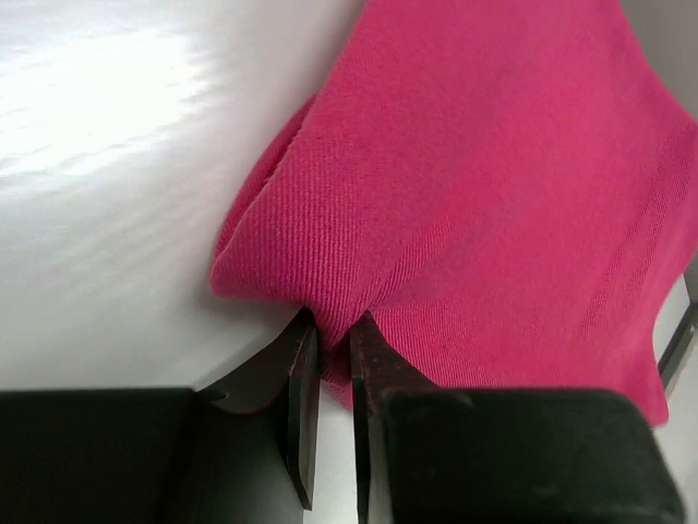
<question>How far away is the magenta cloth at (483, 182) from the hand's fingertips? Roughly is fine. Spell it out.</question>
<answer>eight centimetres</answer>
